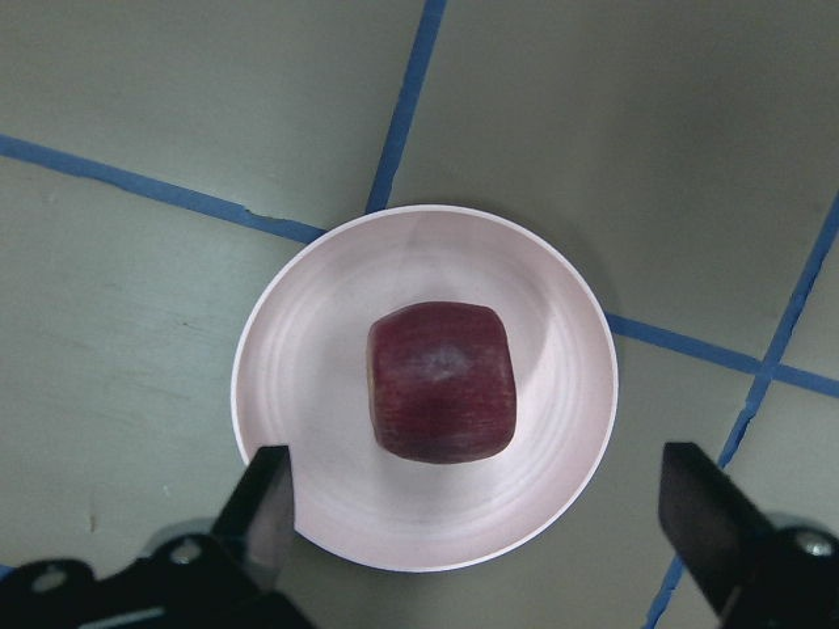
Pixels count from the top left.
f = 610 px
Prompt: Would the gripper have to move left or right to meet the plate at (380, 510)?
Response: Left

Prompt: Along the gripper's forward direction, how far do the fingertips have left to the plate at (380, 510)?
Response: ~16.5 cm

